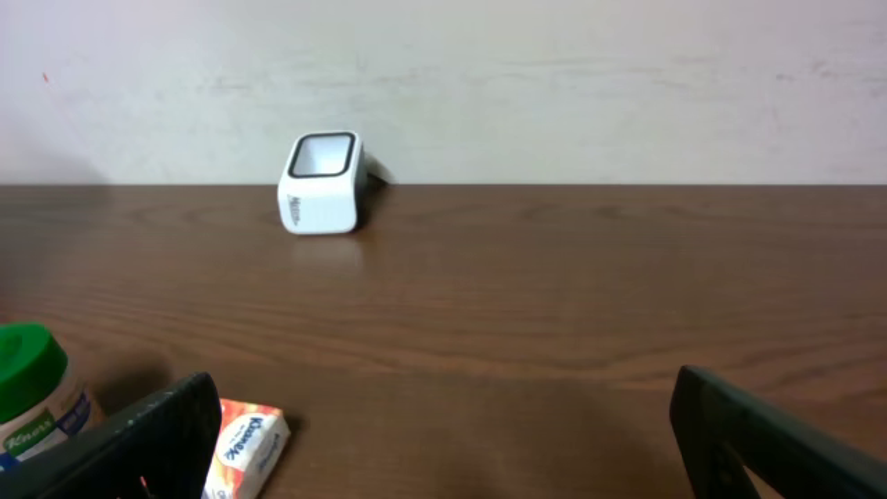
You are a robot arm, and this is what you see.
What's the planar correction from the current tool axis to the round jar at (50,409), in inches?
To line the gripper up with the round jar at (50,409) in its own frame, it should move 8.5 in left and 4.4 in down.
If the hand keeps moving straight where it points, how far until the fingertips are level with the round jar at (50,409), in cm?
About 11.3 cm, forward only.
